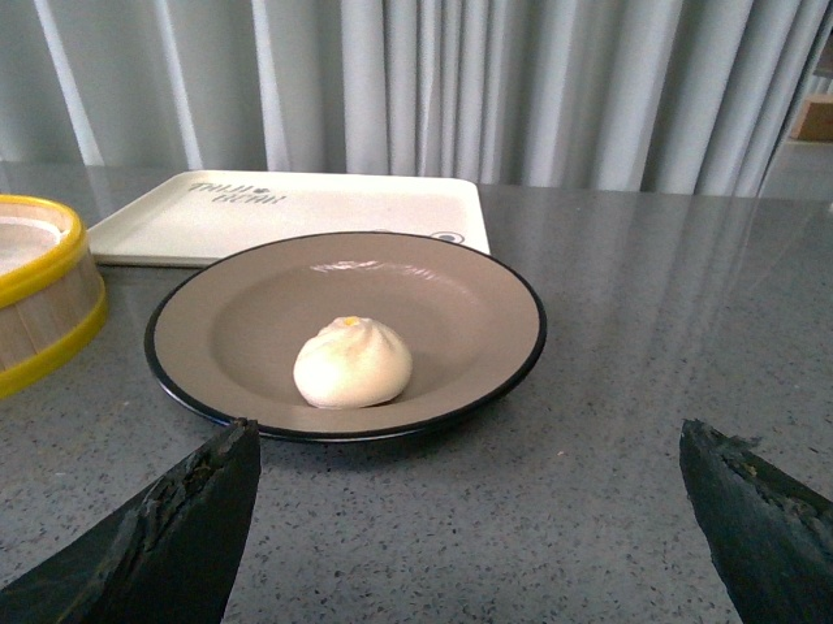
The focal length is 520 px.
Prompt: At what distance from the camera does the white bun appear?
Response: About 9.4 inches.

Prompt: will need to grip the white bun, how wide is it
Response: About 2.2 inches.

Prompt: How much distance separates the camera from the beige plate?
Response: About 13.7 inches.

